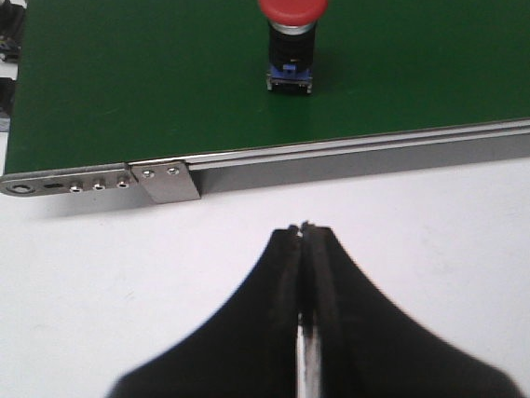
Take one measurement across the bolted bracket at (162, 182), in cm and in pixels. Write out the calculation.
Real size ≈ 3.4 cm
Edge pixels: (140, 184), (192, 180)
Apparent size = sqrt((192 - 140)^2 + (184 - 180)^2) = 52 px
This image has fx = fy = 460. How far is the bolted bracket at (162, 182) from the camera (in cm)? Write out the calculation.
Depth = focal length * real size / apparent size = 460 * 3.4 / 52 = 30.1 cm
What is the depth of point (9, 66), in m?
0.397
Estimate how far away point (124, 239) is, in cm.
33.7
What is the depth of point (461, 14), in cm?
34.6
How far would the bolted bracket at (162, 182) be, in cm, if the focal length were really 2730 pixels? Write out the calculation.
Depth = focal length * real size / apparent size = 2730 * 3.4 / 52 = 178.5 cm
